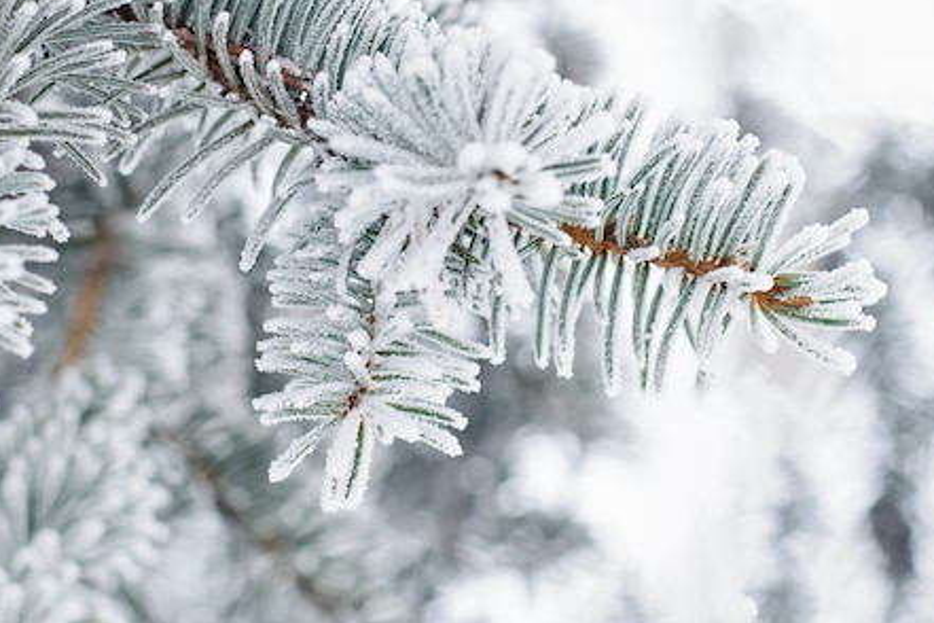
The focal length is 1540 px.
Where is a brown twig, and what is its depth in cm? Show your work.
Pixel: (683, 263)
Opposite edges: (562, 225), (814, 301)
Apparent size = sqrt((814 - 562)**2 + (301 - 225)**2) = 263 px
Physical size ~ 5.3 cm
Depth = focal length * physical size / apparent size = 1540 * 5.3 / 263 = 31.0 cm
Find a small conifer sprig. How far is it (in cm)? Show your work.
Pixel: (356, 369)
Opposite edges: (297, 246), (390, 441)
Apparent size = sqrt((390 - 297)**2 + (441 - 246)**2) = 216 px
Physical size ~ 4.3 cm
Depth = focal length * physical size / apparent size = 1540 * 4.3 / 216 = 30.7 cm
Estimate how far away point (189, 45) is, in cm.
33.2
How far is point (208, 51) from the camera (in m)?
0.330
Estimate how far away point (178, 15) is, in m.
0.334
